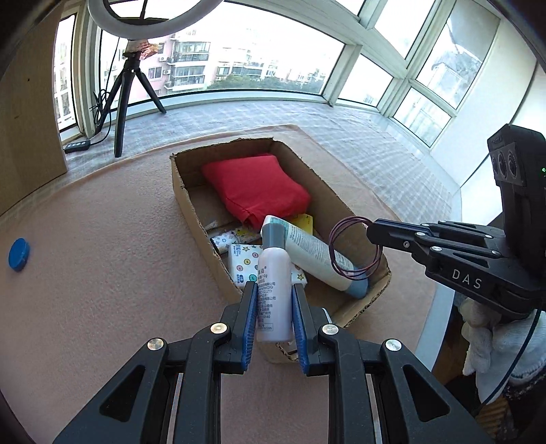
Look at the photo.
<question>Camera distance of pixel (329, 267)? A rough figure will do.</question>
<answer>8 inches or so.</answer>
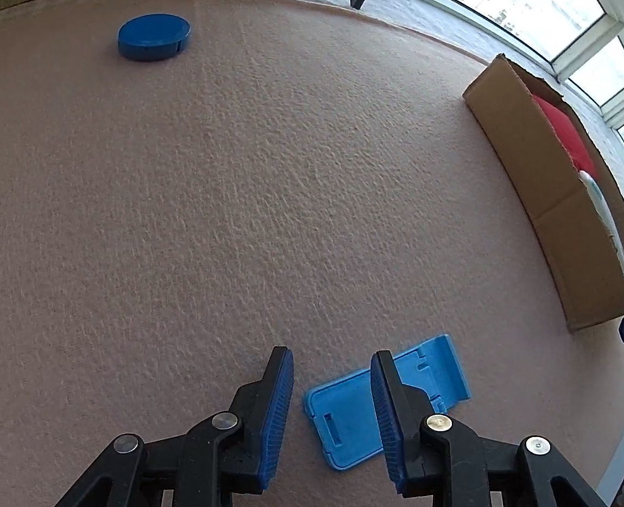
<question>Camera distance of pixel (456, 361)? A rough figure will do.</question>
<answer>6 inches or so.</answer>
